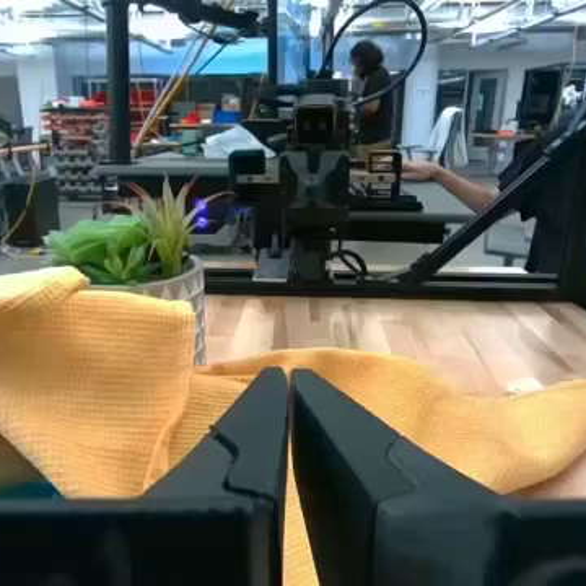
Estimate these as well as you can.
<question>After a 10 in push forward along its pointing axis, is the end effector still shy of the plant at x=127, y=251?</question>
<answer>yep</answer>
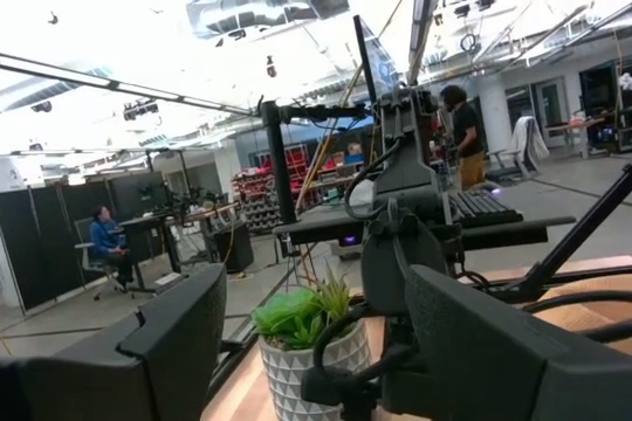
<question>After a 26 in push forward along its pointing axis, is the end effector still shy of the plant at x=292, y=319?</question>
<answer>nope</answer>
